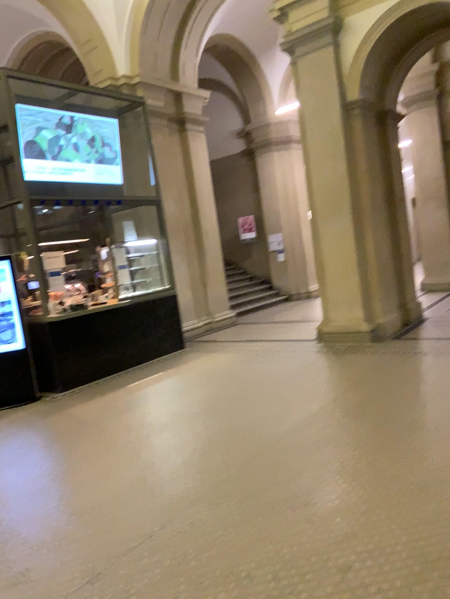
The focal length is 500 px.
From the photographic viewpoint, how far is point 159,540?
261 centimetres

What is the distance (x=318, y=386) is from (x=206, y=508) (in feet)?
7.68

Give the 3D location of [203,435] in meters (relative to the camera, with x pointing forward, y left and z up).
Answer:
(4.03, 0.16, -1.15)

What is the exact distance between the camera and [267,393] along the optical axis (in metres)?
4.95

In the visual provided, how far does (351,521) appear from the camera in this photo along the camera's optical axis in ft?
8.32

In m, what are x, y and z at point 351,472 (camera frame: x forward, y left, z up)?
(3.07, -0.79, -1.11)

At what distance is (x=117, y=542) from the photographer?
8.66 ft

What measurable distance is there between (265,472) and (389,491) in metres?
0.80

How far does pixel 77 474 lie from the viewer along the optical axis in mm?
3611

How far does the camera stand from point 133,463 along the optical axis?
3670 mm

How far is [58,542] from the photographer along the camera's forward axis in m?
2.72

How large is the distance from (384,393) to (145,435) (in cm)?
214

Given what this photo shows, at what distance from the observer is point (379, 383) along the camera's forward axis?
15.5 ft

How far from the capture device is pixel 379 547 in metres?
2.29

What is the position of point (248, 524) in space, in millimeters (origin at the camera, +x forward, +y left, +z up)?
(2652, -131, -1234)
